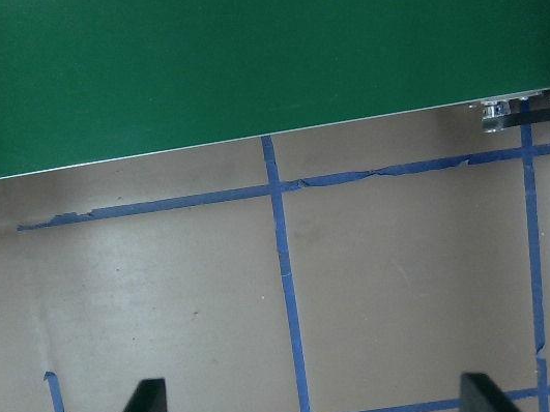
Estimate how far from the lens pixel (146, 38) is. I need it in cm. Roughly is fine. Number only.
37
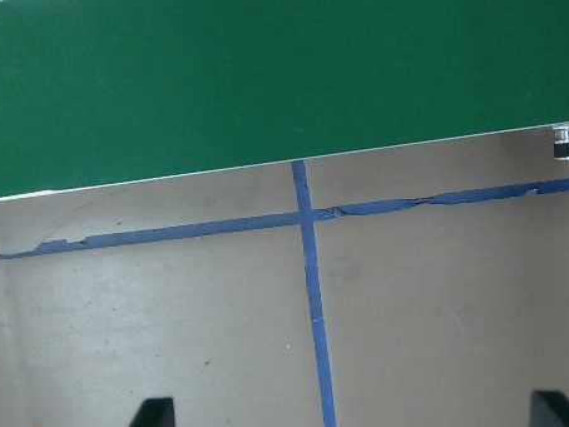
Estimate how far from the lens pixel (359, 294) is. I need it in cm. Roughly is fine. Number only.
47
